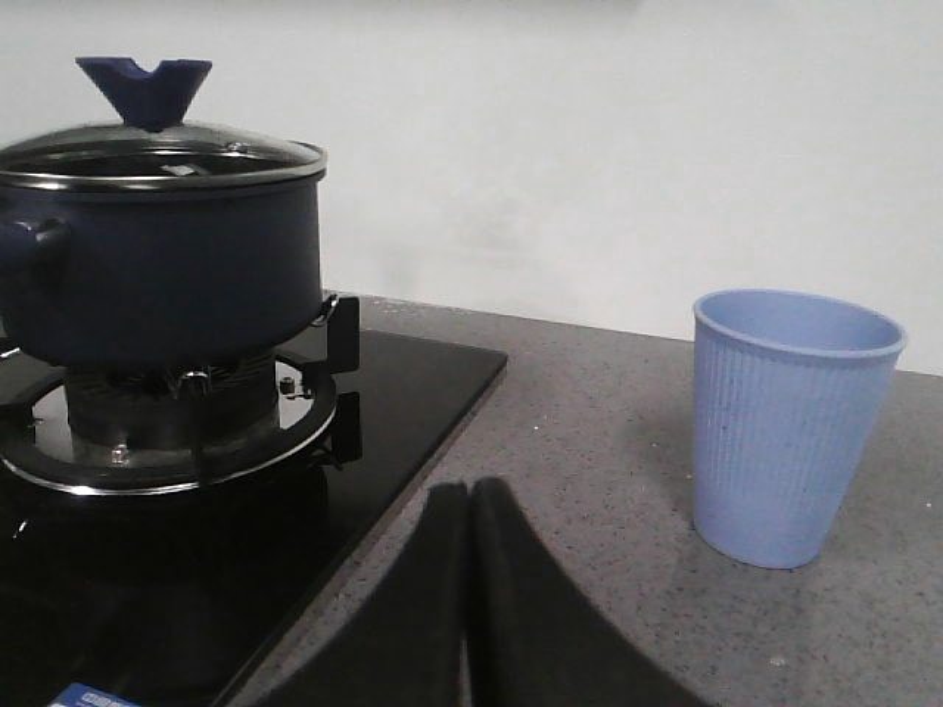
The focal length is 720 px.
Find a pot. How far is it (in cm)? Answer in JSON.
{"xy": [158, 236], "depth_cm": 30.6}
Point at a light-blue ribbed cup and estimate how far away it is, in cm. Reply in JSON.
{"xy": [793, 367], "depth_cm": 27.7}
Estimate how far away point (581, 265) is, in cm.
59.7
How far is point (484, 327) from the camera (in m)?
0.576
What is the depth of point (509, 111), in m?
0.576
